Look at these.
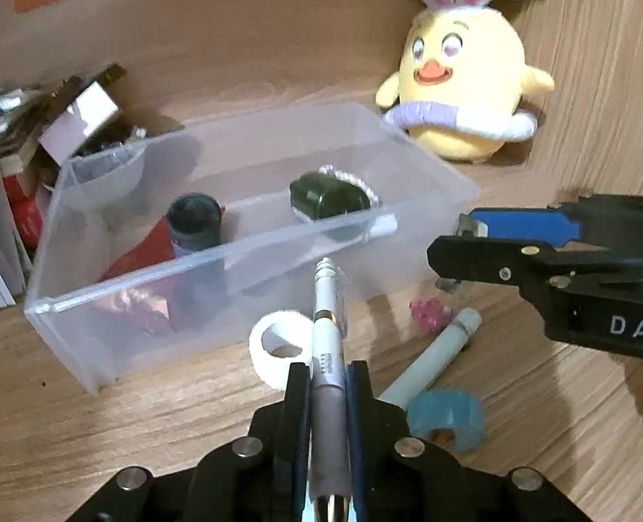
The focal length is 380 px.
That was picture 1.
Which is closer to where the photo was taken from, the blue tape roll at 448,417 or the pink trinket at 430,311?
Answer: It's the blue tape roll.
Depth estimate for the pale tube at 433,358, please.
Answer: Somewhere near 19.5 centimetres.
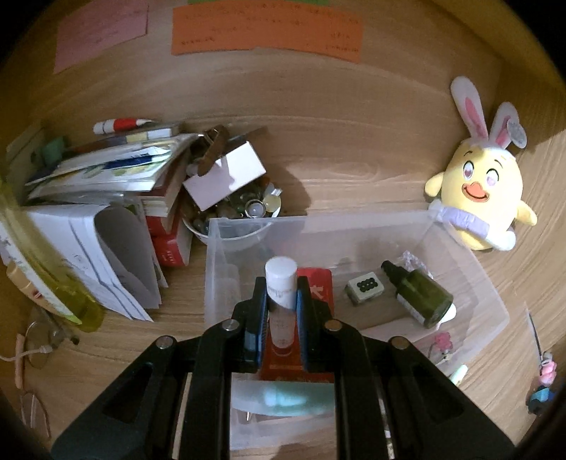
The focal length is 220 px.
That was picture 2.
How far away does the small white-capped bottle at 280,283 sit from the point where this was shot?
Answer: The camera is 10.4 centimetres from the small white-capped bottle at 280,283.
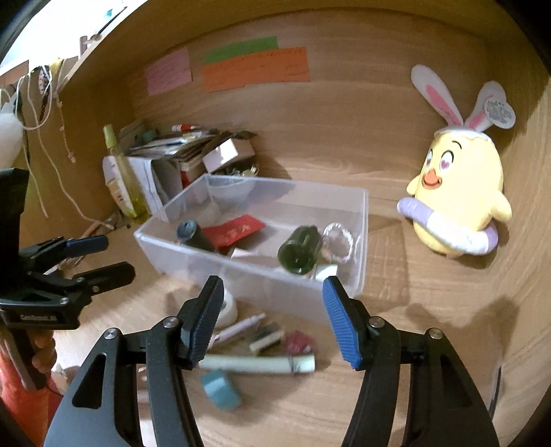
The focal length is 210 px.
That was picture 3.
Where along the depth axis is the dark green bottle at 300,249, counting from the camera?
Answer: It's 21.6 centimetres away.
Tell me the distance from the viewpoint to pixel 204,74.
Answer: Roughly 32.5 centimetres.
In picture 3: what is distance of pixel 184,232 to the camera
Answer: Roughly 19.4 centimetres from the viewpoint.
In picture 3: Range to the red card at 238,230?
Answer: Somewhere near 30.2 centimetres.
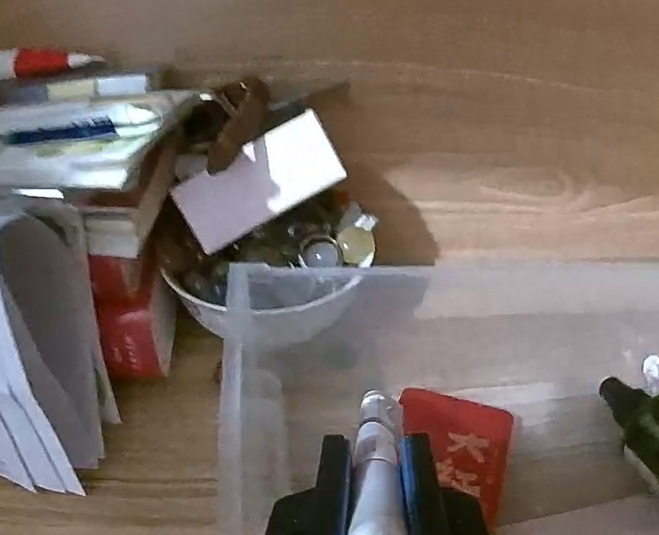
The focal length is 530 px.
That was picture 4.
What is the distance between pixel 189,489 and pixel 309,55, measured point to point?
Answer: Approximately 22.0 centimetres.
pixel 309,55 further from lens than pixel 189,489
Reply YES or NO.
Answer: YES
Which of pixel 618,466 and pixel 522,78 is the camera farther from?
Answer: Pixel 522,78, I'd say.
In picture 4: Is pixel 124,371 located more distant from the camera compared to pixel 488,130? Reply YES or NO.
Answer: NO
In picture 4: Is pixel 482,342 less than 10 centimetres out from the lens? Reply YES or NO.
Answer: NO
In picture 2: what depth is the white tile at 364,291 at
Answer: It's roughly 19.6 centimetres from the lens.
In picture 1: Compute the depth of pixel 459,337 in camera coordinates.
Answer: 20.5 centimetres, roughly.
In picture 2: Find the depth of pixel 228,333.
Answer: Pixel 228,333 sits about 7.3 centimetres away.
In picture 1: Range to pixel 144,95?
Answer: 33.1 centimetres or so.
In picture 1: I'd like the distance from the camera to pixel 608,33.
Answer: The camera is 24.0 centimetres from pixel 608,33.
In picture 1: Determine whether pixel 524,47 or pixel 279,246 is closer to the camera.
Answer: Pixel 279,246 is the nearer one.
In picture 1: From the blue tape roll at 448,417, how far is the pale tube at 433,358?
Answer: Straight line: 5.0 centimetres.
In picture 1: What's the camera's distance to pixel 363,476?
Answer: 6.9 centimetres from the camera.
